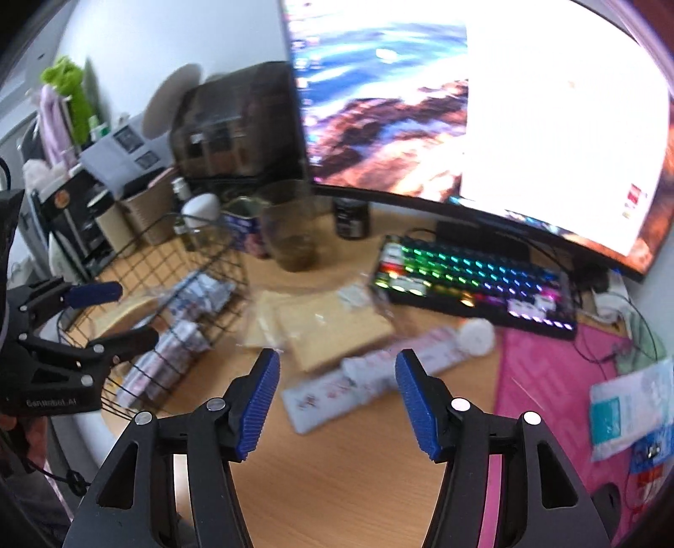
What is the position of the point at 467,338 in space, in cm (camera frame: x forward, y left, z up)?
(25.2, -14.2, -5.9)

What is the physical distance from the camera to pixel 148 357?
0.238 m

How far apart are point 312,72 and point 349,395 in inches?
14.39

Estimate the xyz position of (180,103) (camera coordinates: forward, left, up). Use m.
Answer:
(0.398, 0.347, 0.402)

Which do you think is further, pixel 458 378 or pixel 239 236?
pixel 239 236

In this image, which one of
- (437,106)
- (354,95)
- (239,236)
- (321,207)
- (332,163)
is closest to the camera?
(437,106)

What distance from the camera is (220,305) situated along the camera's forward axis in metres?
0.343

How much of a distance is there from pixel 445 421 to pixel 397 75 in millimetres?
298

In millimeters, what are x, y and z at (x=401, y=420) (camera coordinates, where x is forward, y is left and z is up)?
(228, -65, -136)

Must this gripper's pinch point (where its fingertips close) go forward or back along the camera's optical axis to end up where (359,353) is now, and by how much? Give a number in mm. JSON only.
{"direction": "forward", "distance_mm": 133}

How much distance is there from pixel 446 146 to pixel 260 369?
0.281 metres

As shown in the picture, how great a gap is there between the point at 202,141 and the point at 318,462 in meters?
0.534

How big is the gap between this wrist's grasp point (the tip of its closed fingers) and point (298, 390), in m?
0.151

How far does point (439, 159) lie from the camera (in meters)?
0.257

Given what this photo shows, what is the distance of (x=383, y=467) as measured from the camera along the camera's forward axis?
0.643 ft

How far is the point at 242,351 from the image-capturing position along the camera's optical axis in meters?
0.303

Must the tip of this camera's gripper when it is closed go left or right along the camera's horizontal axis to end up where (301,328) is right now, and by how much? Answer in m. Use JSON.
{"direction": "left", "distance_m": 0.037}

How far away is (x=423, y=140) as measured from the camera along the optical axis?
0.249 m

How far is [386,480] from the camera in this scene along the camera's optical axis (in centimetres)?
18.6

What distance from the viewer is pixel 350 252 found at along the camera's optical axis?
418 mm

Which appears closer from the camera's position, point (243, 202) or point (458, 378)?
point (458, 378)

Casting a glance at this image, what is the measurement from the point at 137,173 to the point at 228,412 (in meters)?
0.652

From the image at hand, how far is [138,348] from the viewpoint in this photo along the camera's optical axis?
4.67 inches

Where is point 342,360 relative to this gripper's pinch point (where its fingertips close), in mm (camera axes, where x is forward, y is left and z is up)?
(129, -5, -42)

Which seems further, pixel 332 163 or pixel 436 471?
pixel 332 163

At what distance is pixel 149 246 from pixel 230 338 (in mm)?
411

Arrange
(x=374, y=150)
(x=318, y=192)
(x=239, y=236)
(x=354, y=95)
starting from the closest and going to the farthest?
(x=354, y=95) < (x=374, y=150) < (x=318, y=192) < (x=239, y=236)
